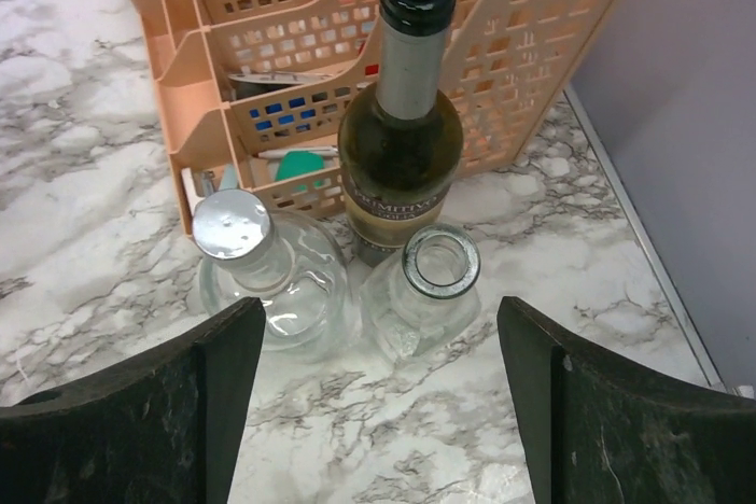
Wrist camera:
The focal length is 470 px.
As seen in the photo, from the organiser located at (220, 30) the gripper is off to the right.
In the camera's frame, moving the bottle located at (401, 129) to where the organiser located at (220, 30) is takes 156 millimeters left, 130 millimeters up and 171 millimeters forward.
